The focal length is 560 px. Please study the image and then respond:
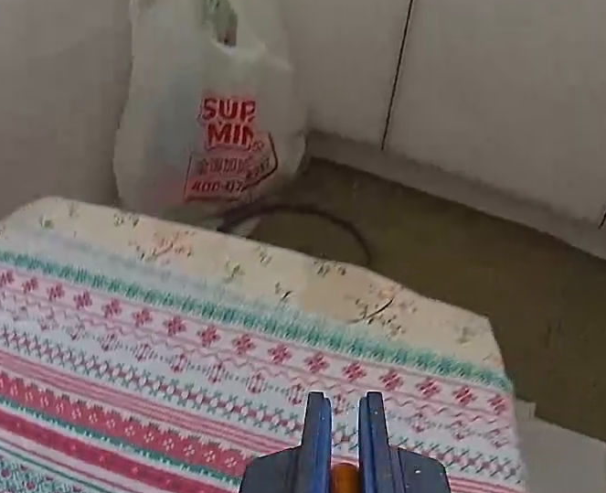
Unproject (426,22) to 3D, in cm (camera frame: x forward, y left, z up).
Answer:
(80.7, -18.4, 34.7)

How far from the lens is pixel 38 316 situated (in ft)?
1.44

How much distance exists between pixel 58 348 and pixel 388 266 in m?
0.58

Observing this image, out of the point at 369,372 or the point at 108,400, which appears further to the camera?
the point at 369,372

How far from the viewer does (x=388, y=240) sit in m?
0.94

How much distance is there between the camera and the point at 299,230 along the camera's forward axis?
938 millimetres

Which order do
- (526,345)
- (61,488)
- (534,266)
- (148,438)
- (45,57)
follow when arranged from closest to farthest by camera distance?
(61,488) < (148,438) < (45,57) < (526,345) < (534,266)

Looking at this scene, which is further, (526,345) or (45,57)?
(526,345)

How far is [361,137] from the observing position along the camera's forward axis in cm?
99.0

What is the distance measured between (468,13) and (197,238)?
21.33 inches

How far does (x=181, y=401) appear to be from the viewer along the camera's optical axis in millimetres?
392

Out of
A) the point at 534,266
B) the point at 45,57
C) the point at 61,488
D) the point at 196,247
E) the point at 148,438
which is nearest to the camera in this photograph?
the point at 61,488

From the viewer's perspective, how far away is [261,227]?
3.066 feet

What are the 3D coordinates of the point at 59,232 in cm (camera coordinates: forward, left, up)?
(51.7, 23.8, 1.5)

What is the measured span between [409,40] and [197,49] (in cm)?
32.8

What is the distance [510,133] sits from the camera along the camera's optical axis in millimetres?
860

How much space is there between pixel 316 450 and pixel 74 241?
46.8 centimetres

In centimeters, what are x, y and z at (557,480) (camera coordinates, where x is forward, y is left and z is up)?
(62.9, -32.4, -30.1)

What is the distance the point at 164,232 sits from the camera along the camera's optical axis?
1.727ft

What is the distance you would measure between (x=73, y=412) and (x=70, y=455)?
0.04 meters

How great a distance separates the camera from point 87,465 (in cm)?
34.6

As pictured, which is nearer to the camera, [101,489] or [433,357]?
[101,489]

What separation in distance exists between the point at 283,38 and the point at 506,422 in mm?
683
